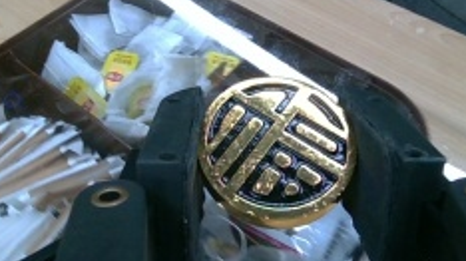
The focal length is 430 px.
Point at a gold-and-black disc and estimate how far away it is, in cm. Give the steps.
Location: (277, 152)
Edge pixels: (265, 226), (289, 80)
Span in pixels = sqrt((289 - 265)**2 + (226 - 80)**2) = 148 px
True span ~ 3.2 cm
Depth = focal length * true span / span in pixels = 430 * 3.2 / 148 = 9.3 cm
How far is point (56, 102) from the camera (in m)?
0.277
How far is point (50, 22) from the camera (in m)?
0.298
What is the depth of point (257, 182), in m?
0.085
